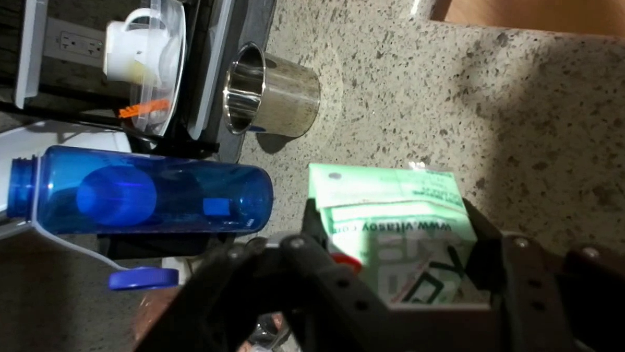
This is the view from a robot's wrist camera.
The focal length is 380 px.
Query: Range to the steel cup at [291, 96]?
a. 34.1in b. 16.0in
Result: b
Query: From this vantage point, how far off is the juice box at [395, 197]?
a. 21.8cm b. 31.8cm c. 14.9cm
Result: c
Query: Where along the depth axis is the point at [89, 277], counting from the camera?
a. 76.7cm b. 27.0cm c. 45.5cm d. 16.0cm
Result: a
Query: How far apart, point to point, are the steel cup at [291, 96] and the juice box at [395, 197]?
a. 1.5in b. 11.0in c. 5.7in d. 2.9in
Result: b
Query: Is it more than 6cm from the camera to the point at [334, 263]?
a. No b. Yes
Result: b
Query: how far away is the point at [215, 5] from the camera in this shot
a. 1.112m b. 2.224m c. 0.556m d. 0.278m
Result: c
